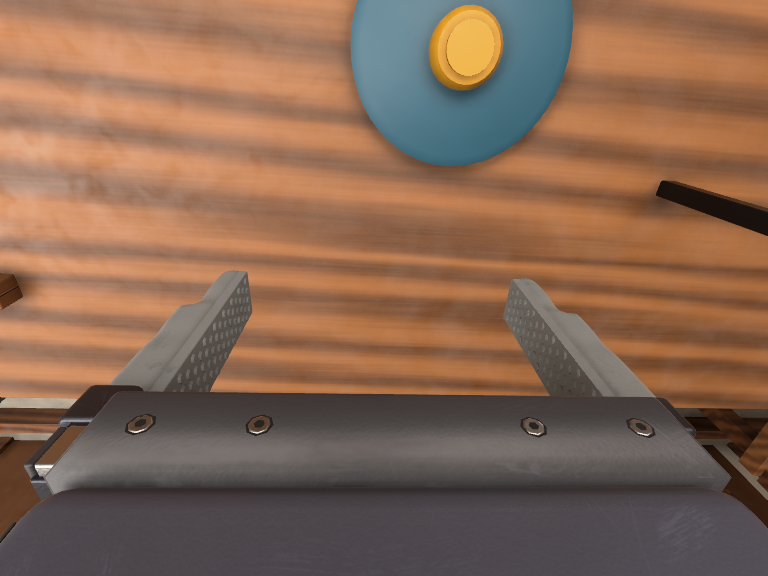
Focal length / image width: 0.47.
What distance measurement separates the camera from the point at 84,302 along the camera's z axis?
41.0cm

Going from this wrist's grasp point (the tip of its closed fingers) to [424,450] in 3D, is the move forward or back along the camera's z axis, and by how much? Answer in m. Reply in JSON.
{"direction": "back", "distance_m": 0.099}

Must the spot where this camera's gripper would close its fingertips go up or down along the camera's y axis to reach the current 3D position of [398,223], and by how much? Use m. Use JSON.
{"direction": "up", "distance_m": 0.069}

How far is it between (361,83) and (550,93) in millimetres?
160

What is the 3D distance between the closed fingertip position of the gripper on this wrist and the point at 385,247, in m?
0.238

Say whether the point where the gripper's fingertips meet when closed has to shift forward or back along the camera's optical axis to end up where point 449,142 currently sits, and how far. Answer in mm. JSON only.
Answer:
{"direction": "forward", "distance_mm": 169}

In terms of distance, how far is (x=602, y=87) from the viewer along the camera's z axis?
337 mm

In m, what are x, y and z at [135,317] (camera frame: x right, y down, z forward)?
(-0.277, 0.033, 0.421)

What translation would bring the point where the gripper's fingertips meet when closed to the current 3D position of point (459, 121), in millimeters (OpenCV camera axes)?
(66, -147, 161)

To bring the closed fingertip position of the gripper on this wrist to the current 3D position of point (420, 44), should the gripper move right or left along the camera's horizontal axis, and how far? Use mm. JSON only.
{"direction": "right", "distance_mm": 30}

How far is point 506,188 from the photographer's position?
0.375m

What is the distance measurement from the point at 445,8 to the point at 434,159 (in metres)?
0.111

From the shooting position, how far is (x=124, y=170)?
349mm

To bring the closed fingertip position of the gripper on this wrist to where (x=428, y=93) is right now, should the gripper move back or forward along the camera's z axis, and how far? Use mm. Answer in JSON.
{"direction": "forward", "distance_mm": 150}

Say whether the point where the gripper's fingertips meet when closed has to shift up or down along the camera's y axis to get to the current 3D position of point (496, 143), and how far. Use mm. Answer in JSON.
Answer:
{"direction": "up", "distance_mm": 131}

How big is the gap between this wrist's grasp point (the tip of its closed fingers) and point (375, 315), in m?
0.274

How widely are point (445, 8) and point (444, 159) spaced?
0.111 m

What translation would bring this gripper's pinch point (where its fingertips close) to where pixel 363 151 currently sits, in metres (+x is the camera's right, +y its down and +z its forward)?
(-0.018, -0.130, 0.188)

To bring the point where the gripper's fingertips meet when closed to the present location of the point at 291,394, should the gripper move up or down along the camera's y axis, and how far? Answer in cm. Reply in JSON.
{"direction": "down", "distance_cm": 1.8}

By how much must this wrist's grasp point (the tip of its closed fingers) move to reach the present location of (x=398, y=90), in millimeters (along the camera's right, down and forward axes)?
(13, -166, 148)
